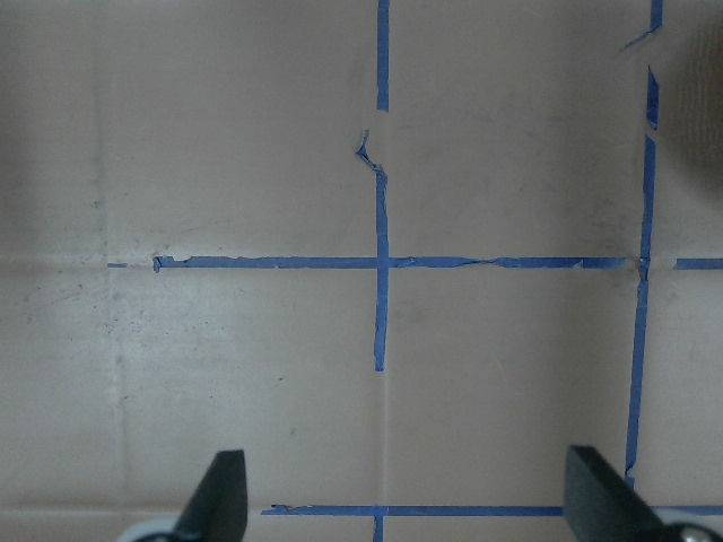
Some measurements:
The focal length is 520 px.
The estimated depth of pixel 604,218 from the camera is 47 cm.
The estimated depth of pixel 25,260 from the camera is 48 cm.
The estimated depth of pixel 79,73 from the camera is 46 cm.
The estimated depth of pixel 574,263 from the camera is 47 cm.
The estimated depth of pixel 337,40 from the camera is 45 cm.
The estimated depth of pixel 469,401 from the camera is 49 cm.
